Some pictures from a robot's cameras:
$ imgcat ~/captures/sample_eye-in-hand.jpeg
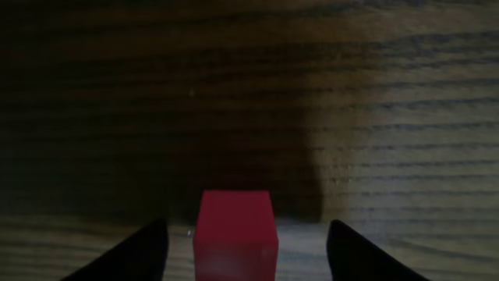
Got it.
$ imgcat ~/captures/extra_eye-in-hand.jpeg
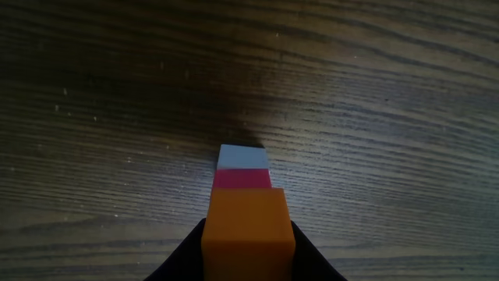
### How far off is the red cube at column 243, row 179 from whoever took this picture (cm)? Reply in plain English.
Maybe 11.0cm.

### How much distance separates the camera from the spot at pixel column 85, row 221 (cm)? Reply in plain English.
The spot at pixel column 85, row 221 sits about 16.2cm away.

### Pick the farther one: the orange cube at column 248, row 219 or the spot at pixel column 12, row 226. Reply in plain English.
Looks like the spot at pixel column 12, row 226.

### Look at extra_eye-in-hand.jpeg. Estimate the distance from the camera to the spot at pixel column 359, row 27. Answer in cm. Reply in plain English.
Looks like 12.2cm.

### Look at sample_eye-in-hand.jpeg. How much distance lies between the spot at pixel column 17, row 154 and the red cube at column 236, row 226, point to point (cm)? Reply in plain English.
Roughly 8.7cm.

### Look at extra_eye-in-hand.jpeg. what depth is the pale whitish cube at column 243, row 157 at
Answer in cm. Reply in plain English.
13.1cm.

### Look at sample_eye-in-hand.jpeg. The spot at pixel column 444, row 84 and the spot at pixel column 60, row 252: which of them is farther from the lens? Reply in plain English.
The spot at pixel column 60, row 252.

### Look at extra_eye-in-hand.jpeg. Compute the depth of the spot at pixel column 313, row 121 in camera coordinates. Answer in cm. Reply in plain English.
Its depth is about 13.9cm.

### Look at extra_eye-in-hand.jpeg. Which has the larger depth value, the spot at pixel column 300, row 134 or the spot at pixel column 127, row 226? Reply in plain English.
The spot at pixel column 127, row 226, by depth.

